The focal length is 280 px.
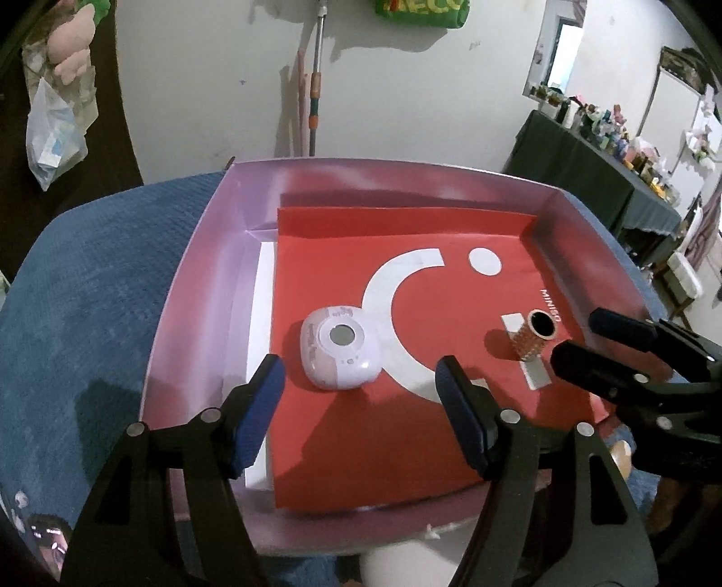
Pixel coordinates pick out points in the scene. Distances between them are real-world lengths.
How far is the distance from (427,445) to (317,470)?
6.3cm

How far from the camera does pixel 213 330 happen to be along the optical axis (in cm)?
15.4

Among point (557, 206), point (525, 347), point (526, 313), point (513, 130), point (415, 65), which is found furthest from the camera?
point (513, 130)

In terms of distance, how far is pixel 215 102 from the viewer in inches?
30.94

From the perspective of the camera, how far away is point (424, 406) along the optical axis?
0.152 metres

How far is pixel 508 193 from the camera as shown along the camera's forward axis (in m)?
0.229

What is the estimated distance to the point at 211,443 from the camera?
0.061m

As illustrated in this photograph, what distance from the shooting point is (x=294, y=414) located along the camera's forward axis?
0.143 metres

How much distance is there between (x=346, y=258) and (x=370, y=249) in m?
0.023

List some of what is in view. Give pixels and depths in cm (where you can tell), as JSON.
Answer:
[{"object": "blue textured cloth", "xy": [90, 289]}, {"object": "pink box", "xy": [212, 253], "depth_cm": 15.6}, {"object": "pale lilac rounded case", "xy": [340, 347], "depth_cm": 14.7}, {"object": "cylinder", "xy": [537, 334], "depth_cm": 15.6}]

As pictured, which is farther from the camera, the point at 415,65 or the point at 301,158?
the point at 415,65

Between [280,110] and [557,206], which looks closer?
[557,206]

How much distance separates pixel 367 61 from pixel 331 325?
106.7cm

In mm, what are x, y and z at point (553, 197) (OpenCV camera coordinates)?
(206, -97, 230)

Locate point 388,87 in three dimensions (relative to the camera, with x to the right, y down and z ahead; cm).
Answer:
(11.8, -78.6, 87.9)

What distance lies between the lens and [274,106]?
2.853 ft

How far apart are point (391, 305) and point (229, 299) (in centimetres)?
11.5

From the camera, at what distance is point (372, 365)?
0.473 feet
